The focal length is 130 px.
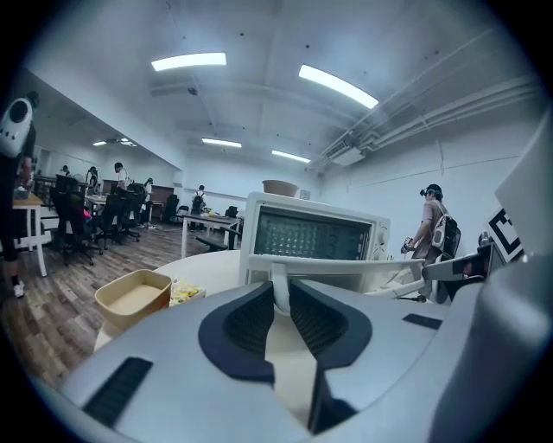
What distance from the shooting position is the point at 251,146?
4.141 meters

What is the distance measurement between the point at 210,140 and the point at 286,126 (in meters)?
2.208

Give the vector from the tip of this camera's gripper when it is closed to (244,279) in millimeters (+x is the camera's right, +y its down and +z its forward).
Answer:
(-81, 77, 149)

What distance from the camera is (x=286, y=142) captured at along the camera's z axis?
3902 mm

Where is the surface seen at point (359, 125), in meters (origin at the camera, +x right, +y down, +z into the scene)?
(1.845, -2.107, 2.278)

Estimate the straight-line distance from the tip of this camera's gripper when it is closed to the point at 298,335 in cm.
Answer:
20.4

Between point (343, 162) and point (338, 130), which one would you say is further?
point (343, 162)

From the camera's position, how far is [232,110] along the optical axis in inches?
104.17

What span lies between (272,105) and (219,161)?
2.919 metres

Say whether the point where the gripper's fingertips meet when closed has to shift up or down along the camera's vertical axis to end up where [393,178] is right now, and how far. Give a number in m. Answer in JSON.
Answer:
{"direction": "up", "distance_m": 0.906}

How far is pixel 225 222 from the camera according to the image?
6.349ft

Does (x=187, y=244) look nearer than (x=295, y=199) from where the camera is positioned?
No

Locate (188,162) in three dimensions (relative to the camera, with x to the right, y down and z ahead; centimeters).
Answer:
(-344.9, -215.7, 421.0)

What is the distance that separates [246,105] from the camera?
2.479 meters

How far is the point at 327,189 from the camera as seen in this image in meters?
4.865

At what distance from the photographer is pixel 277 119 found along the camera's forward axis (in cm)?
292.2

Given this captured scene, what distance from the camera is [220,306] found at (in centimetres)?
6.3

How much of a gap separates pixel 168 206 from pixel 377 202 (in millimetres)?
6614

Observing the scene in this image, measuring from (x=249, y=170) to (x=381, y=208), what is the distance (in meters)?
4.383

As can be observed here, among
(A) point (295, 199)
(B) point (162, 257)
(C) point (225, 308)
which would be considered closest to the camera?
(C) point (225, 308)

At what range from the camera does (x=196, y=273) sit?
0.371 m

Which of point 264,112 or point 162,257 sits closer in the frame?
point 162,257

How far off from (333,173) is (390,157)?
2.409 metres

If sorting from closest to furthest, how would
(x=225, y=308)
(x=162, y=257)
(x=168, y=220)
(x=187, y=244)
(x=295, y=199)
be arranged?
(x=225, y=308)
(x=295, y=199)
(x=162, y=257)
(x=187, y=244)
(x=168, y=220)

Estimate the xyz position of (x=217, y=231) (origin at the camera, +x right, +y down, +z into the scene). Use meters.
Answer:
(-2.094, 0.459, 4.214)

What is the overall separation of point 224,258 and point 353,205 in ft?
12.189

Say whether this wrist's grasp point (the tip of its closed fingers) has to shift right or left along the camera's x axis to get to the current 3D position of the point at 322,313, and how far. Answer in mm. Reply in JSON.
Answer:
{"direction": "right", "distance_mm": 19}
